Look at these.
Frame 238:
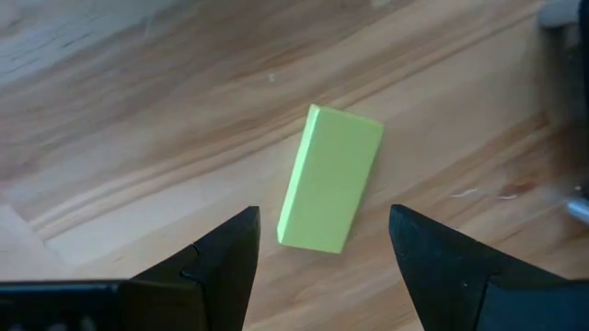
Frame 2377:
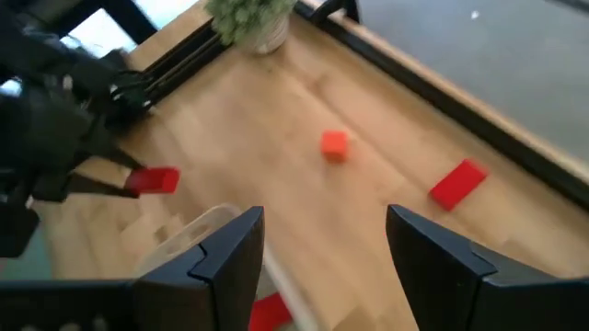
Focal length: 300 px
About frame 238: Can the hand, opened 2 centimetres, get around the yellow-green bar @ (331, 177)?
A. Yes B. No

B. No

